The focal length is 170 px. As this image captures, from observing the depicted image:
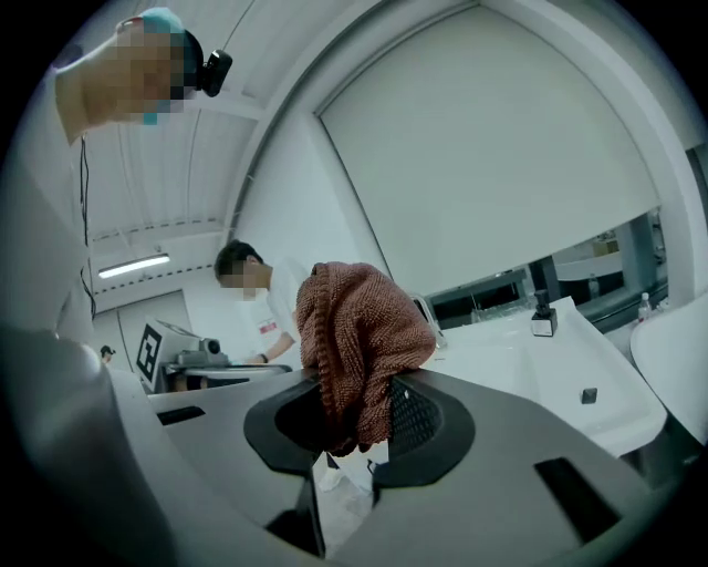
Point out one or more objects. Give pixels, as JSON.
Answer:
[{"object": "reddish-brown knit cloth", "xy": [360, 338]}]

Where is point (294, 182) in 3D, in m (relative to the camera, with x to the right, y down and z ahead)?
(-0.461, -0.718, 1.056)

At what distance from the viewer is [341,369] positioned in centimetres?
7.8

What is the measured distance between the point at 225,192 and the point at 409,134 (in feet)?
7.361

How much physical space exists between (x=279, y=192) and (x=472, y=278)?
1467 mm

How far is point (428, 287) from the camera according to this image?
2.637 ft

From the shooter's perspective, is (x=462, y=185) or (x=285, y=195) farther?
(x=285, y=195)

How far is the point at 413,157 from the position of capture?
712 mm

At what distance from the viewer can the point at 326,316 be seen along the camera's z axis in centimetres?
8.2

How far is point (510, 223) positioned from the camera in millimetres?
526

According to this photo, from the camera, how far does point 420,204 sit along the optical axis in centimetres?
74.8

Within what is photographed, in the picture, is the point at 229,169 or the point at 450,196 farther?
the point at 229,169

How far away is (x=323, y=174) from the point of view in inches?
34.68

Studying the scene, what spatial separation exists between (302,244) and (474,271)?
1033mm

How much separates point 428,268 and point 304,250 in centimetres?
79.8

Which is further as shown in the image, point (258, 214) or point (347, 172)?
point (258, 214)

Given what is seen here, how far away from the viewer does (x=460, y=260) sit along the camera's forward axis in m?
0.687

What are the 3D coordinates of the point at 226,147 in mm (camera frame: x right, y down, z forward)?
(-1341, -1355, 1146)
